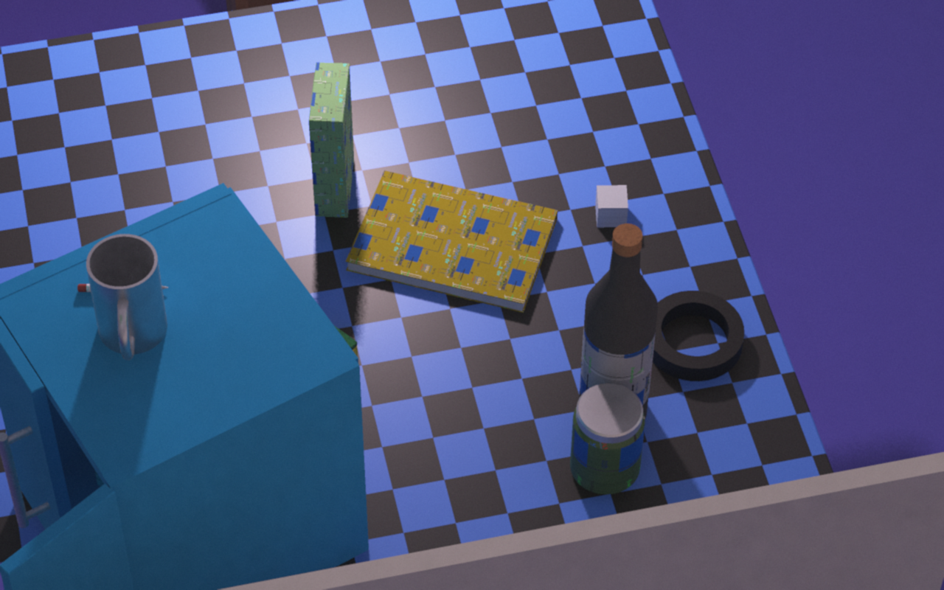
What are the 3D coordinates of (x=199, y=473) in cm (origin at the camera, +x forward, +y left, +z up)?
(233.2, 25.8, -16.9)

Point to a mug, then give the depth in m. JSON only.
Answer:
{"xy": [127, 294], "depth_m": 2.290}

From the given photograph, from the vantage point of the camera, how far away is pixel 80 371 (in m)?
2.349

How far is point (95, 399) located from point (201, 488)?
0.132 metres

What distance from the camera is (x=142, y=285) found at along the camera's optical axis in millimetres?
2290

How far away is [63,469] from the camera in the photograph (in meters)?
2.651

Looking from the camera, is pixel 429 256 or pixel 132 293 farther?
pixel 429 256

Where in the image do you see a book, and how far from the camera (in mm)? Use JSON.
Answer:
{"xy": [452, 241], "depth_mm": 2851}

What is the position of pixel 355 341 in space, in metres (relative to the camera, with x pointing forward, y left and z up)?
(2.750, 0.130, -0.051)

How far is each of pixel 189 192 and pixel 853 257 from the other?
1422 mm

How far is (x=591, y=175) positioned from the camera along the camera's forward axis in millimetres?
2937

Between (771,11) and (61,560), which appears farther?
(771,11)

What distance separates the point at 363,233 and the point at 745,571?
2.464 feet

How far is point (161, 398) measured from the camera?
233.0 cm

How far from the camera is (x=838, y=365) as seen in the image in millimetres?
3840

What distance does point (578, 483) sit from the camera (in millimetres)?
2657

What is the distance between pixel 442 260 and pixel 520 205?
12.3cm

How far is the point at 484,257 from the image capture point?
2.836 meters

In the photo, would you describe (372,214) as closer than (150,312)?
No
